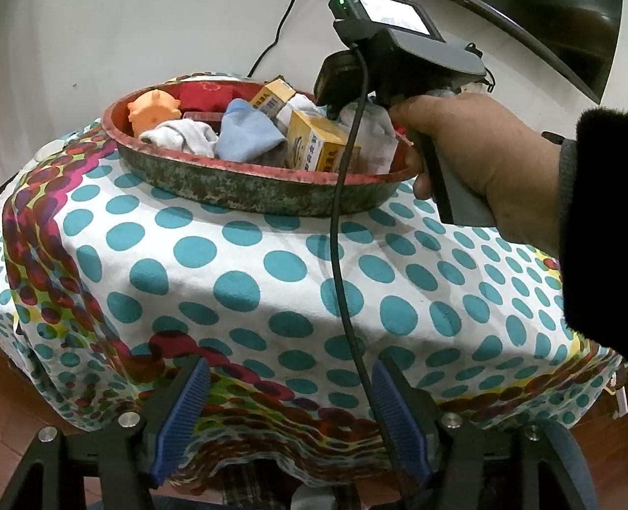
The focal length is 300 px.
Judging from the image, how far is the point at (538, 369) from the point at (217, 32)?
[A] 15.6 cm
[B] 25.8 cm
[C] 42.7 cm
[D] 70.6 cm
[D] 70.6 cm
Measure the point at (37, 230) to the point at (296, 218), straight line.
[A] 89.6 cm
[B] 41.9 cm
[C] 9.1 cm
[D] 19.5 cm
[D] 19.5 cm
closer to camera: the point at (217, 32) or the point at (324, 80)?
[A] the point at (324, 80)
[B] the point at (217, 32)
[A] the point at (324, 80)
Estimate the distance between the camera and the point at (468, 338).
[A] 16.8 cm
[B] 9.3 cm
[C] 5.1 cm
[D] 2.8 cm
[A] 16.8 cm
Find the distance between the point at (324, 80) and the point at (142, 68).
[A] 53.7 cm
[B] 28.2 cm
[A] 53.7 cm
